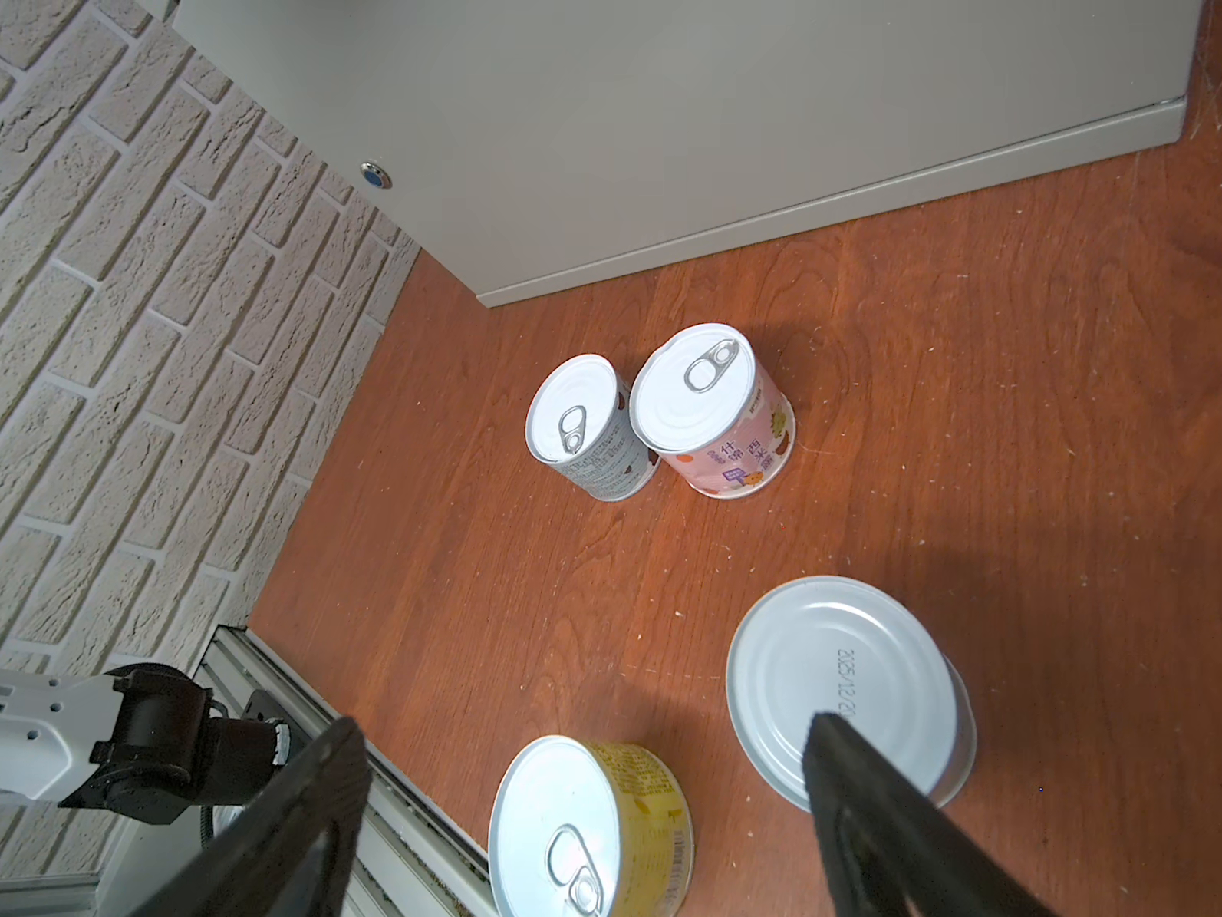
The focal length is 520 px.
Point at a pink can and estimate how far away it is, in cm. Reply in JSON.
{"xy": [708, 407], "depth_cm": 26.8}
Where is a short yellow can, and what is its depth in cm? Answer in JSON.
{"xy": [591, 813], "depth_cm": 21.9}
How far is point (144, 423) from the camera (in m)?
0.65
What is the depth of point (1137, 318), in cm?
22.0
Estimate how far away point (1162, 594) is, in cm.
18.4
